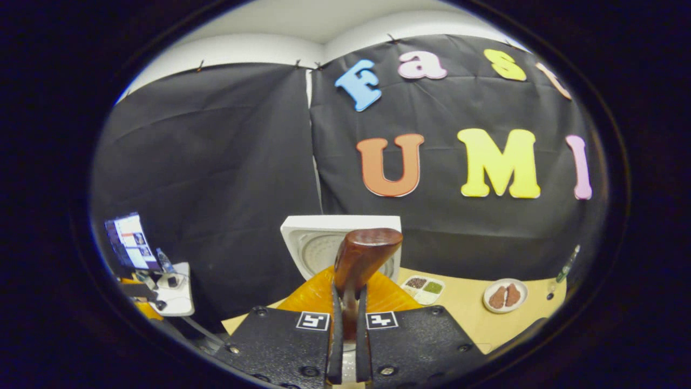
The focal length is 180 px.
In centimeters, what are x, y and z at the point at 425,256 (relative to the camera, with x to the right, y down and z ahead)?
(36.4, 30.2, 70.6)

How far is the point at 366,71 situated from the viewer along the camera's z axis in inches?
27.50

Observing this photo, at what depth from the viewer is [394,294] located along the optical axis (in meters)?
0.092

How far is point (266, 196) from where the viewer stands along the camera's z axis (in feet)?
2.895

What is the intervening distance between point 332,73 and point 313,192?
2.677 ft

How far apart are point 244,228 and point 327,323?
1.083 m

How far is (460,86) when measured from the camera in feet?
1.602

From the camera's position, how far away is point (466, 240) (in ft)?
1.926

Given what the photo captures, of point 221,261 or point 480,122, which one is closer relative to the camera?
point 480,122

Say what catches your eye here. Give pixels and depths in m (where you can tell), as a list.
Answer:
- lid (316, 240): 0.322 m
- monitor (129, 243)
- plate (505, 296)
- sectioned dish (424, 286): 0.537 m
- spoon handle (363, 254): 0.077 m

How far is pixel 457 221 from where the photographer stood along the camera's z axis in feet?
2.014

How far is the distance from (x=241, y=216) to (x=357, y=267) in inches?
41.64

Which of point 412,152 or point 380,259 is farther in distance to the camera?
point 412,152

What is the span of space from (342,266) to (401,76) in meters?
0.954

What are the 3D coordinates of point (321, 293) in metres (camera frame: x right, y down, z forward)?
(-0.016, 0.068, 0.095)

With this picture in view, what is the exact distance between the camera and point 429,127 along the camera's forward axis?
0.630m

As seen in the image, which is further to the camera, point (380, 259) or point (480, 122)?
point (480, 122)

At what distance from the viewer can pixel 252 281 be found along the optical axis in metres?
0.954
